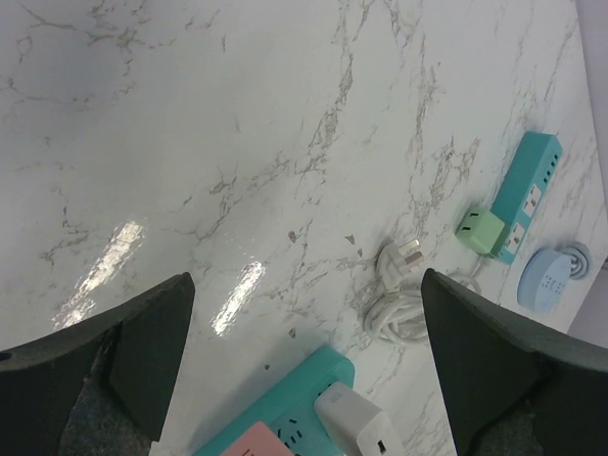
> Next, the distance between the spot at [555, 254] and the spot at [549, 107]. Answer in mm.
229 millimeters
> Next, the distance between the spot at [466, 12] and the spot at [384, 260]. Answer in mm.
229 millimeters
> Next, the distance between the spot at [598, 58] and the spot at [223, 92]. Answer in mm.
532 millimeters
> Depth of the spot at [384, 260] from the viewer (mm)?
358 millimeters
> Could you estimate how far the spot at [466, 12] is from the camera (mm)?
347 millimeters
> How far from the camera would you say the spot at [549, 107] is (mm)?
495 millimeters
